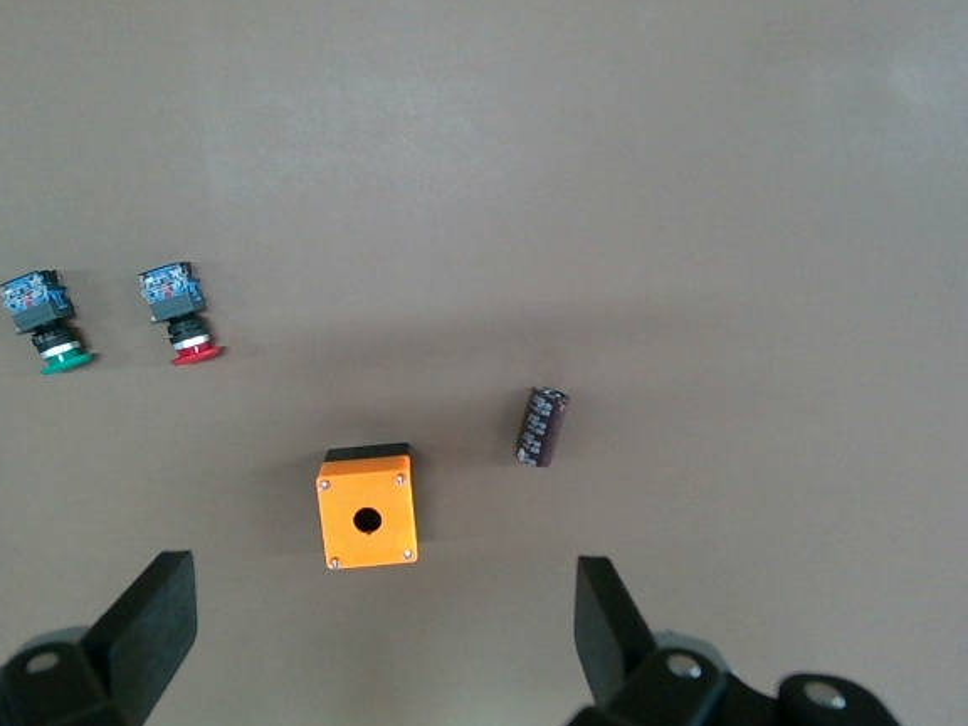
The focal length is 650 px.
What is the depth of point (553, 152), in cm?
51.7
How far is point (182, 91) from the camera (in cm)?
49.9
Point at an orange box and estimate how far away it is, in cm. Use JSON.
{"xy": [365, 483], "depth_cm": 50.0}
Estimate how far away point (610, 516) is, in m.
0.58
